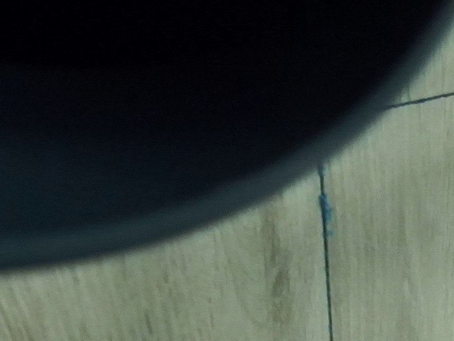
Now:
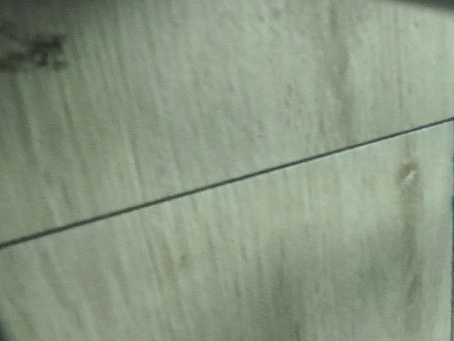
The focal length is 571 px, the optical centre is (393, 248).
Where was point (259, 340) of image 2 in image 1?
[103, 324]
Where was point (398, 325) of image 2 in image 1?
[264, 316]
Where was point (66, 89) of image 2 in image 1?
out of view
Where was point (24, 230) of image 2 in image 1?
out of view
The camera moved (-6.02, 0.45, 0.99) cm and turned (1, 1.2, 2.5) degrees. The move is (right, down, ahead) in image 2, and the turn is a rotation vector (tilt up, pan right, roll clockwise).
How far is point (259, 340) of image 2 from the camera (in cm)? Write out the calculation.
Same point in image 1: (103, 324)
Lens distortion: small
Corrected for the turn = (103, 324) rotated by (-1, -1.2, -2.5) degrees = (91, 348)
Shift in x = 91 − 259 = -168 px
Pixels from centre = 91 − 393 = -302 px
Depth = (focal length × move right − pixels from centre × move ahead) ÷ shift = (571 × (-6.02) − (-302) × 0.99) ÷ (-168) = (-3437.42 − (-298.98)) ÷ (-168) = -3138.44 ÷ (-168) = 18.7 cm
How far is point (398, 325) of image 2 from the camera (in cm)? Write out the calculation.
Same point in image 1: (264, 316)
Lens distortion: small
Corrected for the turn = (264, 316) rotated by (-1, -1.2, -2.5) degrees = (254, 332)
Shift in x = 254 − 398 = -144 px
Pixels from centre = 254 − 393 = -139 px
Depth = (focal length × move right − pixels from centre × move ahead) ÷ shift = (571 × (-6.02) − (-139) × 0.99) ÷ (-144) = (-3437.42 − (-137.61)) ÷ (-144) = -3299.81 ÷ (-144) = 22.9 cm
